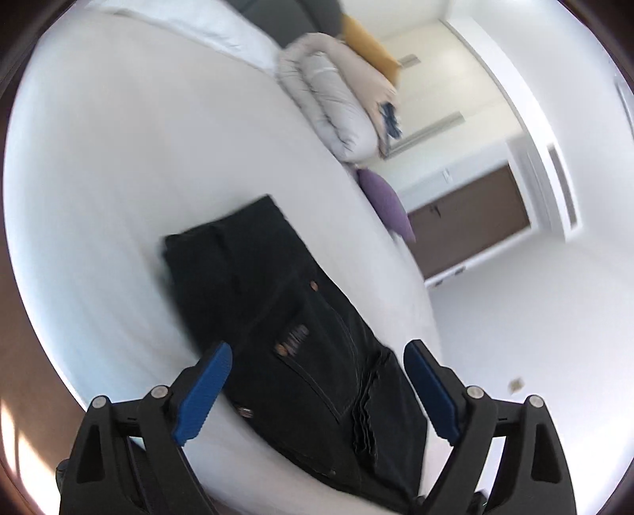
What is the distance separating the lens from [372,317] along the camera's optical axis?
1.445ft

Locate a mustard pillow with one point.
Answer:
(365,44)

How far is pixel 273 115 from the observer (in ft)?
1.72

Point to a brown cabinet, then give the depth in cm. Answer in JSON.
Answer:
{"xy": [472, 226], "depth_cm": 256.9}

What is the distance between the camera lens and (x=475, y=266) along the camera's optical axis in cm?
266.2

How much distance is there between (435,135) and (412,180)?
1.781ft

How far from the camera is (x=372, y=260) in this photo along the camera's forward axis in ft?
2.01

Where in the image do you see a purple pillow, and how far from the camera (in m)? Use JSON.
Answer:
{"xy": [386, 204], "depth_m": 1.061}

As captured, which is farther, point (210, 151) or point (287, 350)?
point (210, 151)

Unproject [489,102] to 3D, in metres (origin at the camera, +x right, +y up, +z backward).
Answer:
(1.691, 1.728, -1.505)

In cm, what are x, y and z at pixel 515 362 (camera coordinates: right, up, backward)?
(136.5, -59.9, -121.7)

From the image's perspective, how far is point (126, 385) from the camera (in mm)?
91

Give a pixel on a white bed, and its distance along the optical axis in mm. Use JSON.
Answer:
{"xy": [119, 178], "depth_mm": 132}

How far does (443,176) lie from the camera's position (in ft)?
8.07

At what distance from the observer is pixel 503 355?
1.35m

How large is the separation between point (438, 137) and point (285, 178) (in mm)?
2229

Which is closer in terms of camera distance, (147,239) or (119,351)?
(119,351)

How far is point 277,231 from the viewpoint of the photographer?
0.24m

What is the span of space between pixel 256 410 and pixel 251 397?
10mm

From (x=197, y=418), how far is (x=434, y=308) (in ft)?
9.09
